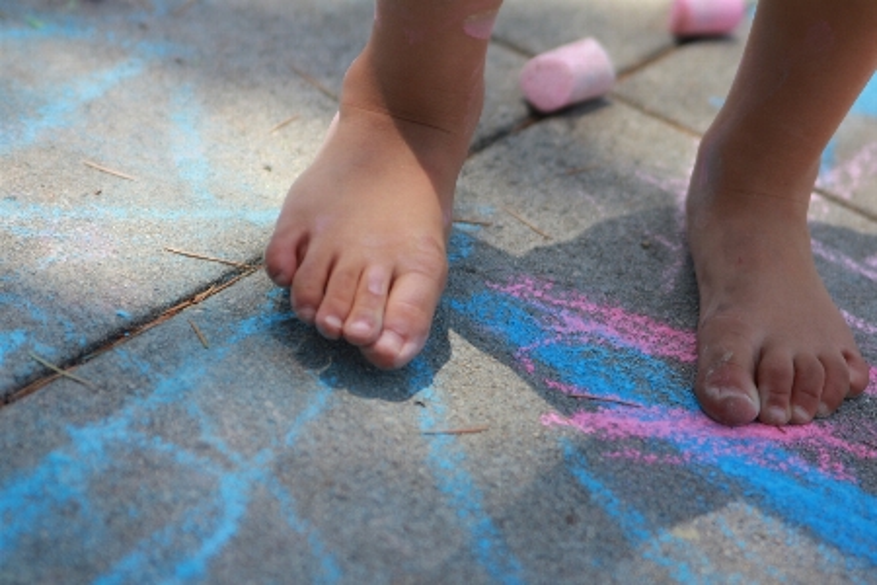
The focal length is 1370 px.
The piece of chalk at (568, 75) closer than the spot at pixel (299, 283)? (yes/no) no
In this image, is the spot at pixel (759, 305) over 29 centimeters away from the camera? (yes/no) yes
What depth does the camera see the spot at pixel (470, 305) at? about 51.5 centimeters
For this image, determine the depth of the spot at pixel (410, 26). about 49.6 centimeters
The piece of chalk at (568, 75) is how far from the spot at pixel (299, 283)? about 21.0 centimeters
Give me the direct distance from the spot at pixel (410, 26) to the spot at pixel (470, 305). about 10.6 centimeters
